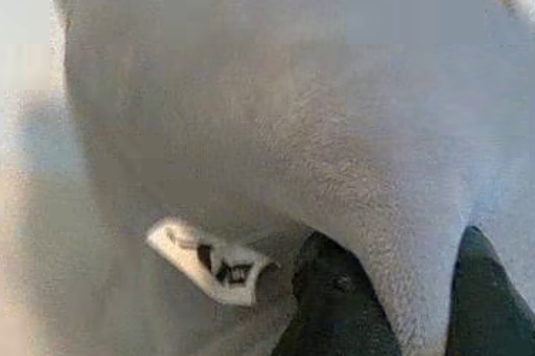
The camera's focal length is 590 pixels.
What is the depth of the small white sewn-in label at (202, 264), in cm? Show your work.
Real size: about 1.0 cm
Edge pixels: (195, 282), (214, 236)
Size in the image = sqrt((214 - 195)^2 + (282 - 236)^2) = 50 px
Distance from the camera = focal length * real size / size in the image = 590 * 1.0 / 50 = 11.8 cm
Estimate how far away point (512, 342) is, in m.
0.063
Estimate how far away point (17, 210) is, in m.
0.251
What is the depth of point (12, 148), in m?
0.269
